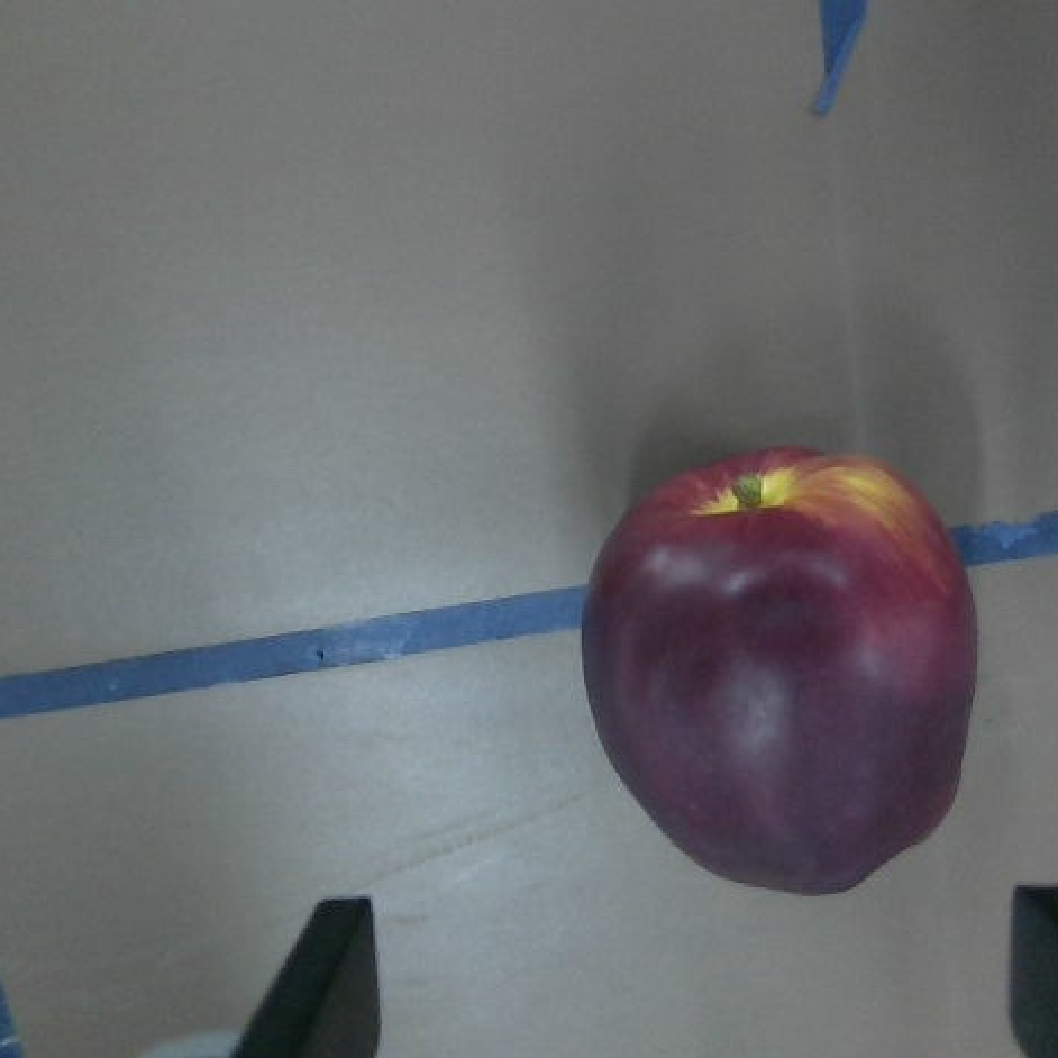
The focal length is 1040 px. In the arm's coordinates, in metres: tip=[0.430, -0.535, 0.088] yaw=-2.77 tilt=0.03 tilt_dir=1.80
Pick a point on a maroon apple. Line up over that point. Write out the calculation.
Maroon apple: pixel (780, 639)
Where the gripper would land: (673, 823)
Gap right in the image: about 0.019 m
Gap up in the image: about 0.037 m
Image right, in the arm's axes = (cos(yaw), sin(yaw)) = (cos(-2.77), sin(-2.77)) = (-0.932, -0.363)
Image up, in the arm's axes = (-sin(yaw), cos(yaw)) = (0.363, -0.932)
Move = gap right * image right + gap up * image up = 0.019 * (-0.932, -0.363) + 0.037 * (0.363, -0.932) = (-0.004, -0.041) m
New position = tip + move = (0.430, -0.535) + (-0.004, -0.041) = (0.426, -0.576) m
Length of the move = sqrt((-0.004)^2 + (-0.041)^2) = 0.041 m
Lined up to begin with (within 0.02 m)? 0.041 >= 0.02, so no
